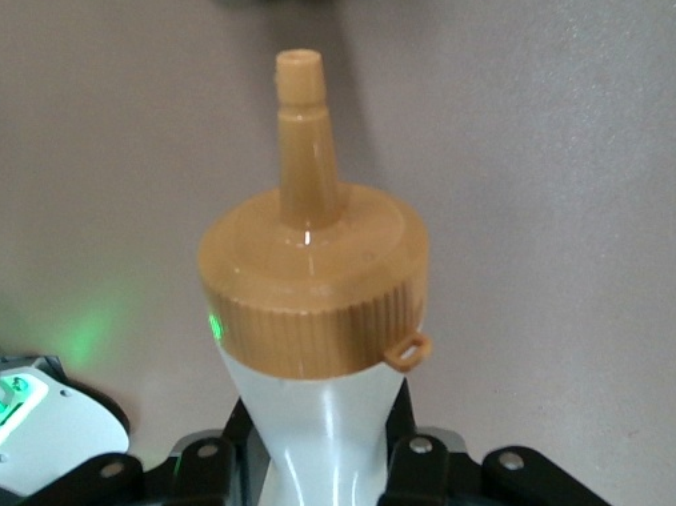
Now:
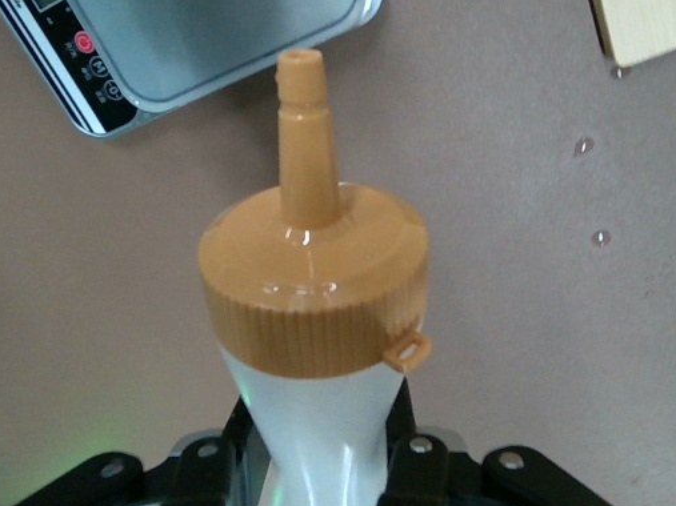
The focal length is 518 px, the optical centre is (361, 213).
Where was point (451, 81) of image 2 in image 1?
[609, 16]
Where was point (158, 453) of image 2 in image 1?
[184, 323]
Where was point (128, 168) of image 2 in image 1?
[227, 33]
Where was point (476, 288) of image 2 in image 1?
[554, 233]
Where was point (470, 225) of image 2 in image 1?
[571, 171]
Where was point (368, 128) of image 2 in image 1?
[502, 47]
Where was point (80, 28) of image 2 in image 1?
out of view
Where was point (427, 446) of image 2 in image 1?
on the gripper
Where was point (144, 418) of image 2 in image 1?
[179, 289]
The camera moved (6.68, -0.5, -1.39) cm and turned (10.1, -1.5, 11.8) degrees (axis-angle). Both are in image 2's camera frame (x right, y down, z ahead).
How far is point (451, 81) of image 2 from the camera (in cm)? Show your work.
In image 1: (609, 16)
Lens distortion: small
With the camera's turn undone = (609, 16) rotated by (-10.1, 1.5, -11.8) degrees = (577, 68)
Parallax in x = 577 - 451 = 126 px
Pixels from centre = 577 - 361 = 216 px
Depth = (focal length * move right - pixels from centre * move ahead) / parallax = (518 * 6.68 - 216 * (-1.39)) / 126 = (3460.24 - (-300.24)) / 126 = 3760.48 / 126 = 29.8 cm
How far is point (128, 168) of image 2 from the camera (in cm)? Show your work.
In image 1: (227, 33)
Lens distortion: small
With the camera's turn undone = (227, 33) rotated by (-10.1, 1.5, -11.8) degrees = (223, 159)
Parallax in x = 223 - 128 = 95 px
Pixels from centre = 223 - 361 = -138 px
Depth = (focal length * move right - pixels from centre * move ahead) / parallax = (518 * 6.68 - (-138) * (-1.39)) / 95 = (3460.24 - 191.82) / 95 = 3268.42 / 95 = 34.4 cm
